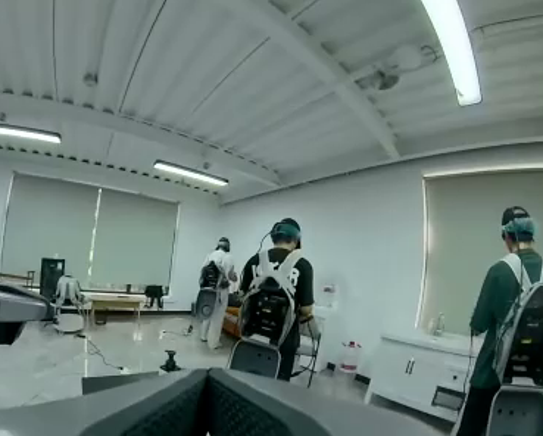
The surface at (40, 257) is less than 2m from camera, true? -> No.
How far is the surface at (196, 215) from me, looking through this camera? -> 5.12m.
the surface at (78, 252) vs the surface at (50, 329), which is further away -> The surface at (78, 252).
How far into the scene is the surface at (171, 130), counting from the camera? -> 2.70m.
